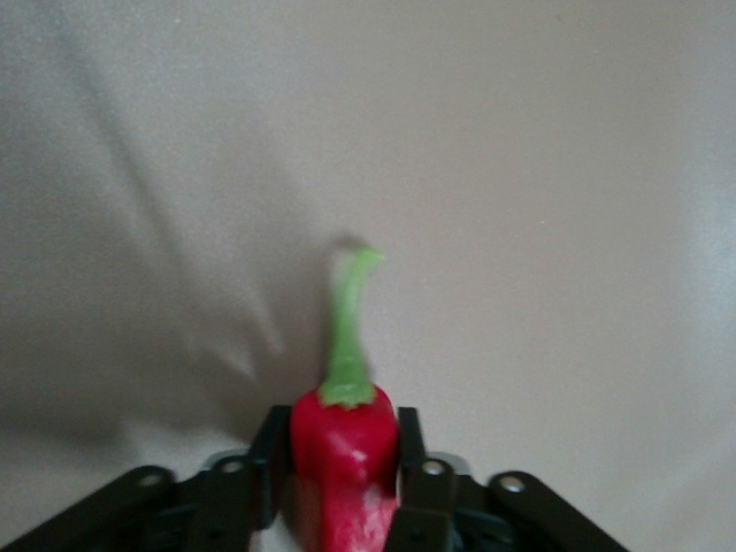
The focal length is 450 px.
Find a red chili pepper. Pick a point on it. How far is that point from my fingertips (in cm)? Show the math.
Where the fingertips would meet: pixel (343, 449), depth ≈ 16.4 cm
Red chili pepper: pixel (343, 420), depth ≈ 13.2 cm
Ahead = object depth - fingertip depth = 13.2 - 16.4 = -3.2 cm
Right of the fingertips ≈ 0.2 cm
Down from the fingertips ≈ -2.1 cm
Distance = √(ahead² + right² + down²) = √((-3.2)² + 0.2² + (-2.1)²) = 3.8 cm
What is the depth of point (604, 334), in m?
0.230
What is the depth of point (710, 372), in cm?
28.8
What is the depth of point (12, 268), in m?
0.113
